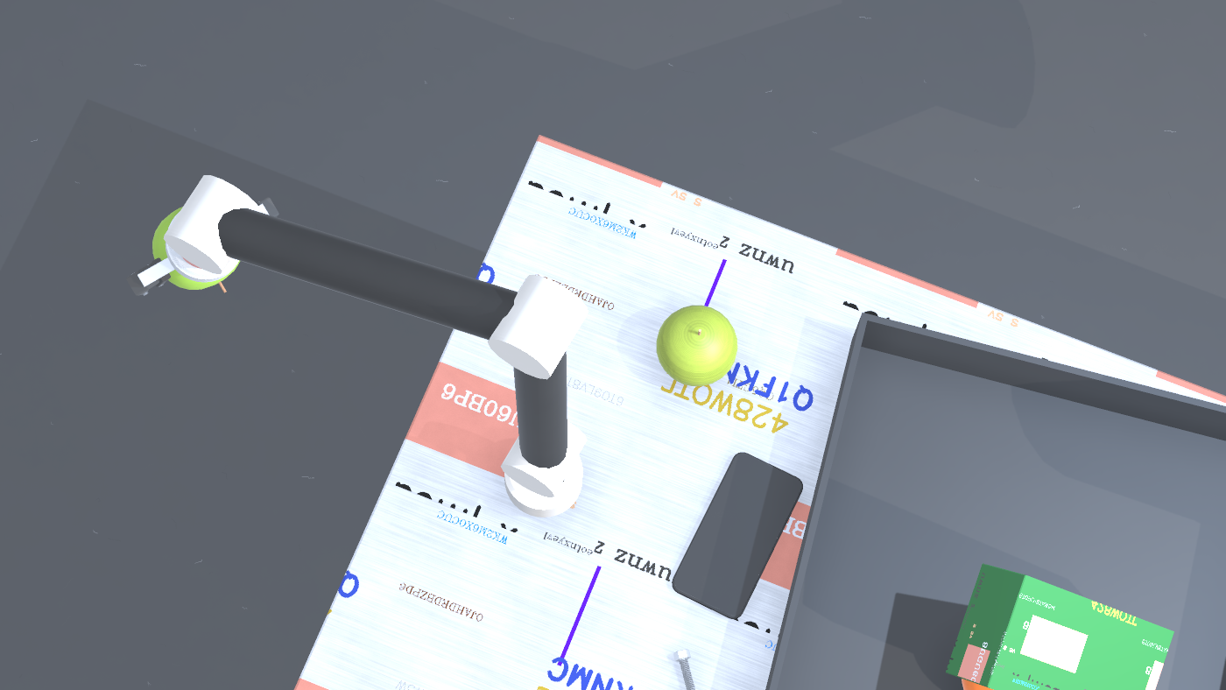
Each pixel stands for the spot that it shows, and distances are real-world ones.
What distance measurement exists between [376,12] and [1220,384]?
111.3 cm

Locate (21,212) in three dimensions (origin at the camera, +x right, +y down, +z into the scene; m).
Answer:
(-0.705, -0.158, 3.032)

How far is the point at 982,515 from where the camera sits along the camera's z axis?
2.26m

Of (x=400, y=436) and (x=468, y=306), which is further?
(x=400, y=436)

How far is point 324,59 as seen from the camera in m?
3.10

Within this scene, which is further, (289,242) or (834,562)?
(834,562)

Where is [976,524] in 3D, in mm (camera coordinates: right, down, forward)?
(323, 160, 2260)

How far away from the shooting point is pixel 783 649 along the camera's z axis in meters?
2.15

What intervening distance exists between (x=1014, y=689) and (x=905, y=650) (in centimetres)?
16.6

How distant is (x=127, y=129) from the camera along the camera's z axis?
3.07 meters

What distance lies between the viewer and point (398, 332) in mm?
2999

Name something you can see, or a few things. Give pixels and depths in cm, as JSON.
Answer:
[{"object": "phone", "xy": [737, 535], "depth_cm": 224.5}, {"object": "box", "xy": [1053, 639], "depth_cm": 208.6}]

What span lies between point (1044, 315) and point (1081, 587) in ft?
2.72

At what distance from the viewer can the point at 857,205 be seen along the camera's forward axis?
306.7cm

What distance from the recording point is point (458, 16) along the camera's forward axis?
312.8 cm

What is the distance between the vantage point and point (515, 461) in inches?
84.68

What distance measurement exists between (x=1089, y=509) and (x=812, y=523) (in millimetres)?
268
